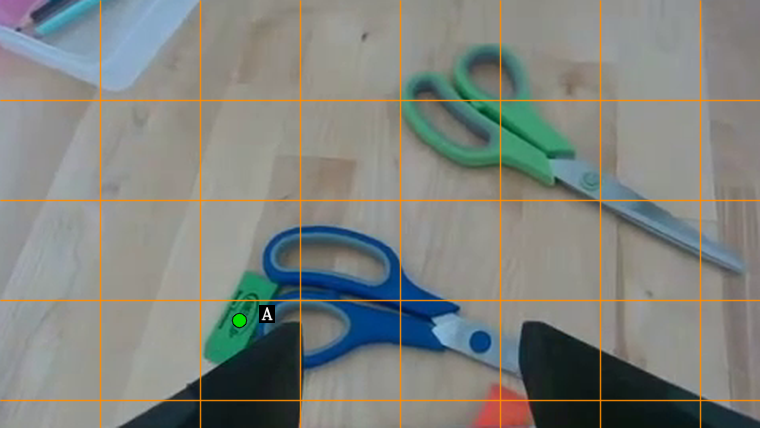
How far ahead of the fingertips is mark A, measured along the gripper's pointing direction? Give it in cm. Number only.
13.6
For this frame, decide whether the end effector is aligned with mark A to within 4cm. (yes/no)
no
